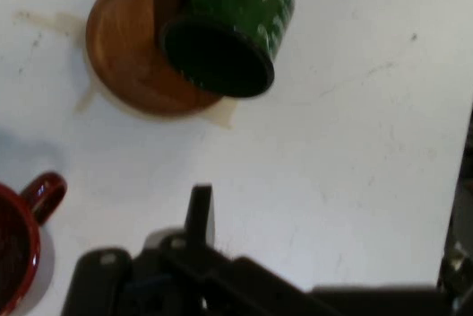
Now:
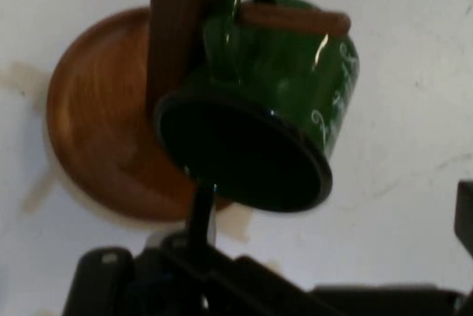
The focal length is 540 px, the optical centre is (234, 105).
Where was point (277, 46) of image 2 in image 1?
out of view
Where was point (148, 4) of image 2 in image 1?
out of view
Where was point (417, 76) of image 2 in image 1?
[355, 9]
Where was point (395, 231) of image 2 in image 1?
[335, 117]
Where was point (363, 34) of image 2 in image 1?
out of view
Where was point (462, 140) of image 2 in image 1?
[386, 53]
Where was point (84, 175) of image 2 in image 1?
[116, 86]
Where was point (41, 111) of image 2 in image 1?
[81, 46]
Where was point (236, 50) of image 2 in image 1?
out of view
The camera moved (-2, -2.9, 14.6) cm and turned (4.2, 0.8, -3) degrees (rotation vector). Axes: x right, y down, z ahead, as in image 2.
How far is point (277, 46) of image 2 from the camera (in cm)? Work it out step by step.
Match in image 1: out of view, so can't triangulate
Depth ≈ 24.8 cm
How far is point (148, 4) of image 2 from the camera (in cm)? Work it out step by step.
Match in image 1: out of view, so can't triangulate
Depth ≈ 40.0 cm
